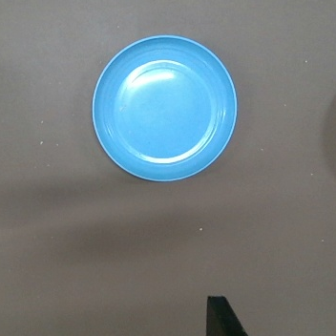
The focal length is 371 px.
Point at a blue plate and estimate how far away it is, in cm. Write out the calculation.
Location: (165, 107)
Endpoints: (164, 35), (164, 181)
Size in the image = 181 - 35 = 146 px
Real size ~ 19.9 cm
Distance = focal length * real size / size in the image = 371 * 19.9 / 146 = 50.6 cm
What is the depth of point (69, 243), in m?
0.56
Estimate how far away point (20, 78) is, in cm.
51.8
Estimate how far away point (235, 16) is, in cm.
50.9
